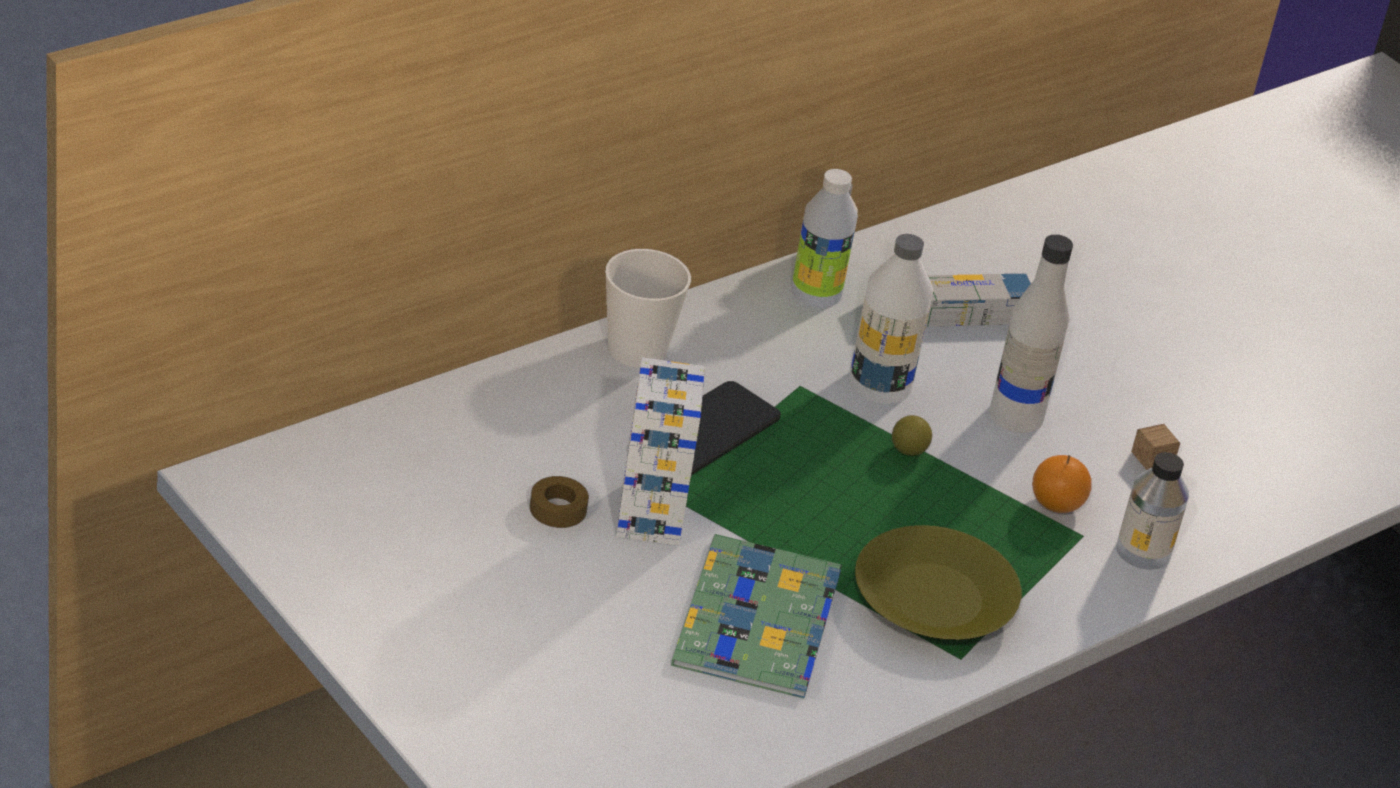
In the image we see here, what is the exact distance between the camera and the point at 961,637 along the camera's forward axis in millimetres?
3010

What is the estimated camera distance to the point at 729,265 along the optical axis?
12.427 ft

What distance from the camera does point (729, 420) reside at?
3.251 m

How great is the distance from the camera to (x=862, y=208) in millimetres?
3887

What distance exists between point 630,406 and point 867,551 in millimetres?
328

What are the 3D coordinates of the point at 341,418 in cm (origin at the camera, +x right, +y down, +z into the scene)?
(-37.0, 2.5, 318.6)

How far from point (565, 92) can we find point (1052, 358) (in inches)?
24.59

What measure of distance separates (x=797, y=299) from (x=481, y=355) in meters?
0.399

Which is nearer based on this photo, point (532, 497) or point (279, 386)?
point (532, 497)

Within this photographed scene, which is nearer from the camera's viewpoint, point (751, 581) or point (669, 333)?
point (751, 581)

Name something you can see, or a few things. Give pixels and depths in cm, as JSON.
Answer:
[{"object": "block", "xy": [1153, 444], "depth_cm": 327.1}, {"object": "bottle", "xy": [1154, 514], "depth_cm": 311.8}]

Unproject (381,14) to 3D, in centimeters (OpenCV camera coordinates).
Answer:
(-32.9, -39.2, 319.0)

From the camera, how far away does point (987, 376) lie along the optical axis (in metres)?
3.383

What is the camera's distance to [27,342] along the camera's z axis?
4223mm

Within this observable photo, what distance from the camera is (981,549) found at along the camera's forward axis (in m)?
3.122

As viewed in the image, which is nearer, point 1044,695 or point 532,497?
point 532,497

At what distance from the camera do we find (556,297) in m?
3.622

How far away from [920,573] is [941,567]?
0.025m
